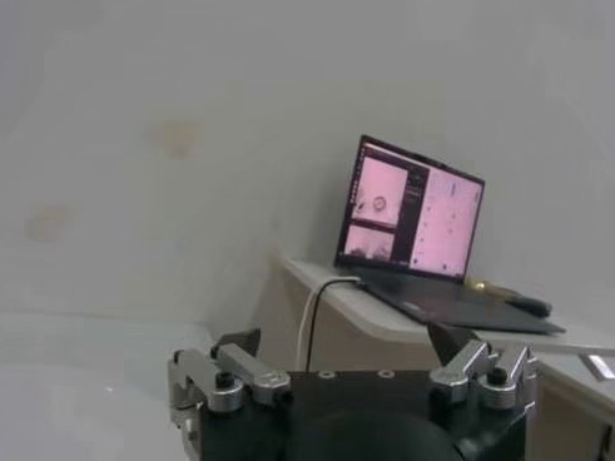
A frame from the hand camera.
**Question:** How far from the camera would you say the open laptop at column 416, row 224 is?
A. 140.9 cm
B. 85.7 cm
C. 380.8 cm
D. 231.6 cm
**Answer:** B

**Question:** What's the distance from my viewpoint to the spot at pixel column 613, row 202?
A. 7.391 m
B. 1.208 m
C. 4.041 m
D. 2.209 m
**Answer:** B

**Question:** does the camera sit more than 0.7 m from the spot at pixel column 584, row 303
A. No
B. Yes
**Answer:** B

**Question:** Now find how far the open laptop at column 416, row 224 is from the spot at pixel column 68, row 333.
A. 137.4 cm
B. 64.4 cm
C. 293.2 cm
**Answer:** B

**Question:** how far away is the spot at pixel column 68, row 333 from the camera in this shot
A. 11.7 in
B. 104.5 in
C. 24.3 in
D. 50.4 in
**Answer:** C

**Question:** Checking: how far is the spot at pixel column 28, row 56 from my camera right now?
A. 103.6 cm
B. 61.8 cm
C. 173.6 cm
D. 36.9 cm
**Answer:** B

